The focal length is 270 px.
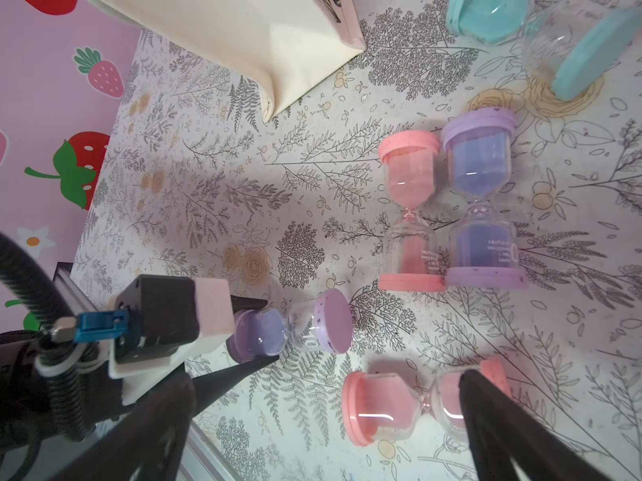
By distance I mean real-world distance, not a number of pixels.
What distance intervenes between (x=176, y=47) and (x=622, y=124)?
60.2 cm

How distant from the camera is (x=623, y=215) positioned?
15.2cm

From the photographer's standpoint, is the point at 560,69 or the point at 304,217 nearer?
the point at 560,69

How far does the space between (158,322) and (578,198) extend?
0.851ft

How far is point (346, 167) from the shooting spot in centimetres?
25.4

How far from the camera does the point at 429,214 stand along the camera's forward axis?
0.209 meters

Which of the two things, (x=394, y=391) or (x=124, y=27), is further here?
(x=124, y=27)

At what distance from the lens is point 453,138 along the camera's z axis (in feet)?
0.562

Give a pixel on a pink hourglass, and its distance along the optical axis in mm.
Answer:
[394, 408], 176 mm

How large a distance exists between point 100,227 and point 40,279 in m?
0.495

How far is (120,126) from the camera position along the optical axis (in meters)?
0.553

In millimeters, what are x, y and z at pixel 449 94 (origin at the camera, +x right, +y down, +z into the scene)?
(103, -109, 214)

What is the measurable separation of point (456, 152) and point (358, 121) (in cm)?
11.2

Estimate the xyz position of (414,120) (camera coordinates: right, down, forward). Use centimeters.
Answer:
(7.9, -9.5, 22.6)

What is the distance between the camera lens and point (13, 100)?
504mm

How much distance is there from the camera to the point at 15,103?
50.7cm

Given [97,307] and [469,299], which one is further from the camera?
[97,307]

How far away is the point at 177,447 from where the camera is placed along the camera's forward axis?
88 mm
